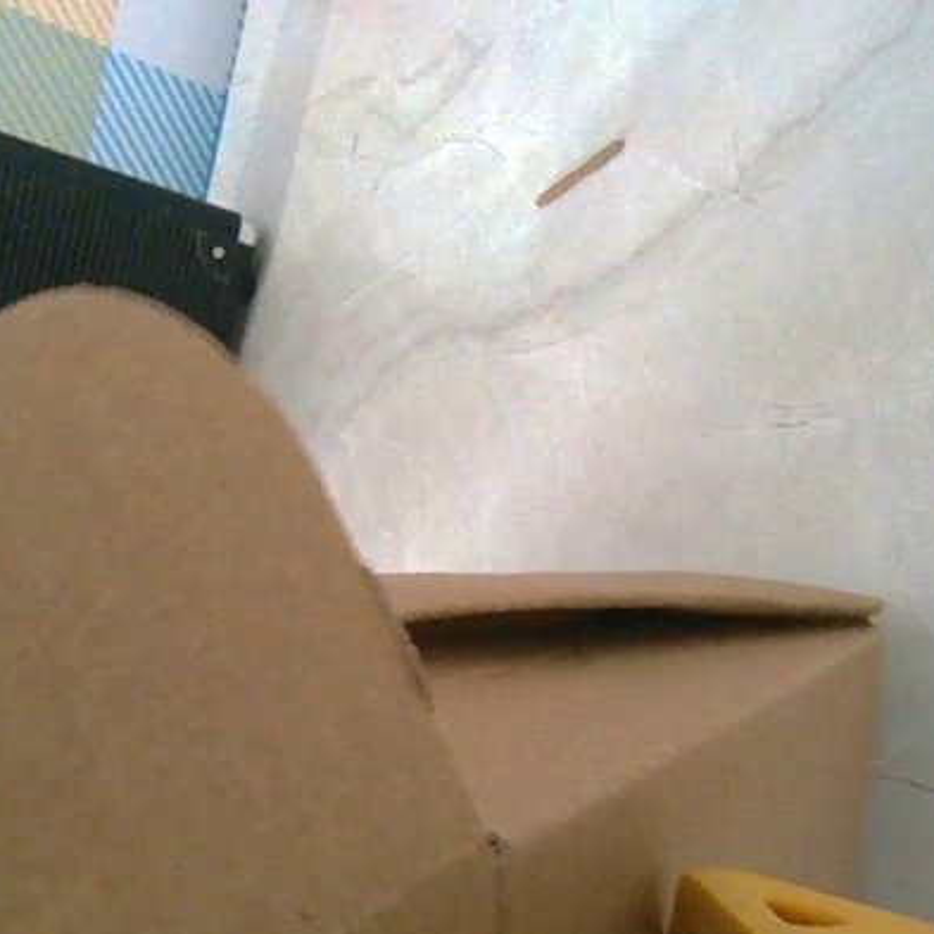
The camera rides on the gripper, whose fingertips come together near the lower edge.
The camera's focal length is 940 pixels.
offset from gripper axis to the box at pixel column 645, row 740 - 31 millimetres right; 12 millimetres up
the box at pixel column 645, row 740 distance along gripper axis - 15 millimetres
